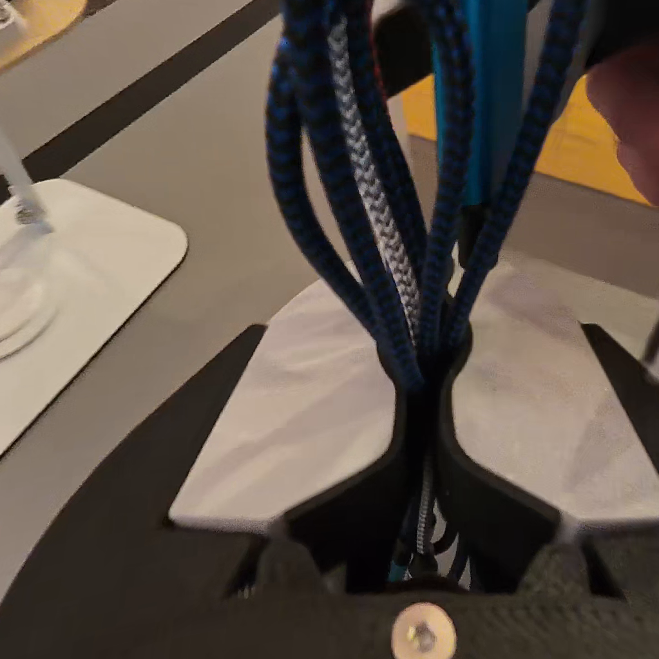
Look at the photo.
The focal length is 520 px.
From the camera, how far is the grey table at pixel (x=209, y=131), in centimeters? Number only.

48.1

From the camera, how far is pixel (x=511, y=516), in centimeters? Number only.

6.5

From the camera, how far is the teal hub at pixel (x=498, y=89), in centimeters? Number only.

6.0

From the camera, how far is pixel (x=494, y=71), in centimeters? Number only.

5.8

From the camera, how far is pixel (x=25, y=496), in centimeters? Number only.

34.2

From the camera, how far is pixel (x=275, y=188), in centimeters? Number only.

6.6

